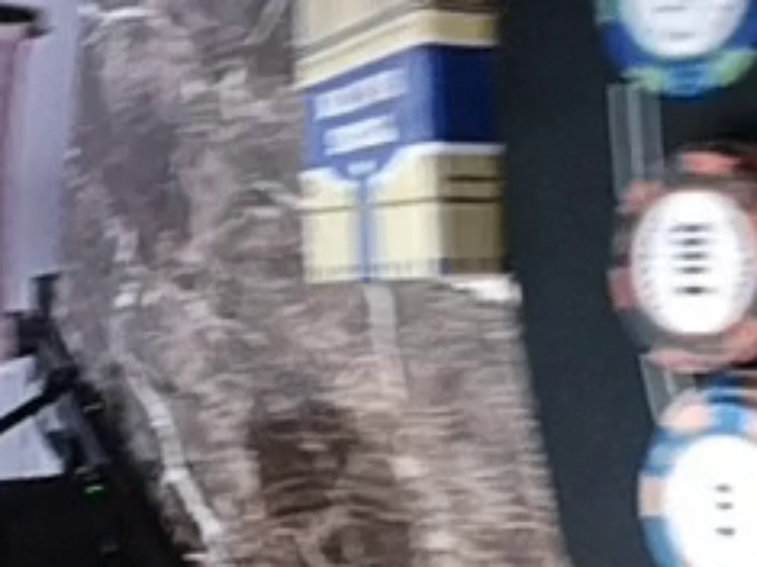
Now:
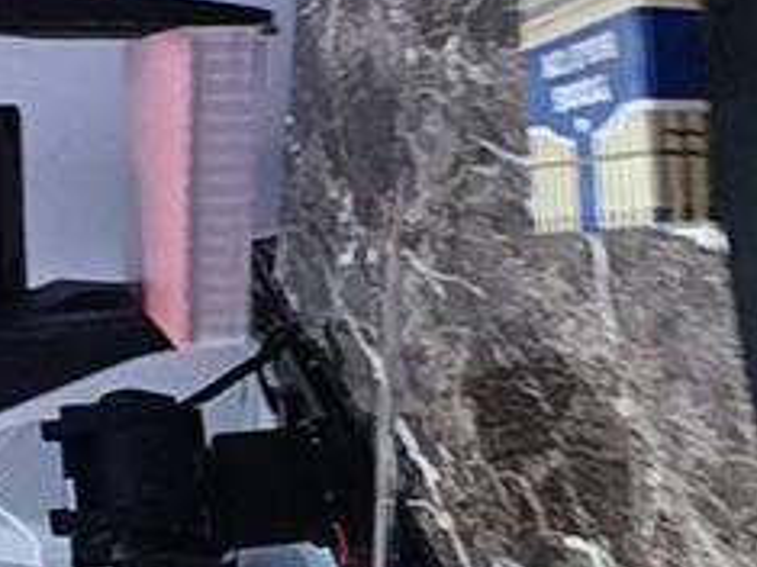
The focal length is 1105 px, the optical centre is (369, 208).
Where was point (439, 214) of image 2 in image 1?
[219, 256]
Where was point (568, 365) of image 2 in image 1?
[347, 420]
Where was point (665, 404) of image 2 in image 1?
[450, 464]
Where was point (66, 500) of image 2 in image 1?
out of view
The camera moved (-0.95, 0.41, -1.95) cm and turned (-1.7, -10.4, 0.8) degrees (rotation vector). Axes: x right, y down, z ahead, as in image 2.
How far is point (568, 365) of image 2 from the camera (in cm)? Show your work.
Match in image 1: (347, 420)
Lens distortion: small
Corrected for the turn = (347, 420) rotated by (1.7, 10.4, -0.8) degrees = (552, 388)
Parallax in y = 388 - 365 = 23 px
Pixels from centre = 388 - 208 = 180 px
Depth = (focal length * move down - pixels from centre * move ahead) / parallax = (1105 * 0.41 - 180 * (-1.95)) / 23 = (453.05 - (-351)) / 23 = 804.05 / 23 = 35.0 cm
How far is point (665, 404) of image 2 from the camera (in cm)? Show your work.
Match in image 1: (450, 464)
Lens distortion: too large to triangulate
Depth: about 30.0 cm
